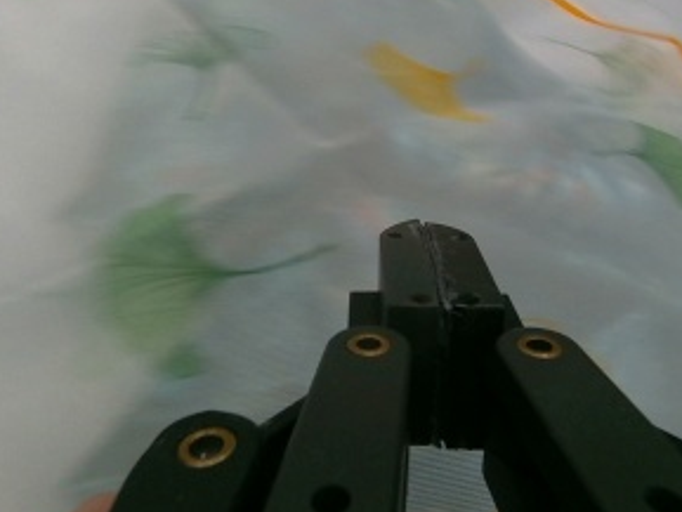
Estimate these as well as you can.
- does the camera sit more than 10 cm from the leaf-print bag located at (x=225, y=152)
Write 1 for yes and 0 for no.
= 1
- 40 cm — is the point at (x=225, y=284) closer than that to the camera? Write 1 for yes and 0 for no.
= 1
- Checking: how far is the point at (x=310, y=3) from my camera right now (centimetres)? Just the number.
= 29.2
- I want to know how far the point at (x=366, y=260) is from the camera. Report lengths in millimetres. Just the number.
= 189
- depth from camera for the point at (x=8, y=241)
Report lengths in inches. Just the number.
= 6.7
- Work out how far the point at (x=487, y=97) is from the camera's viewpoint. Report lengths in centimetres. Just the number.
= 25.7
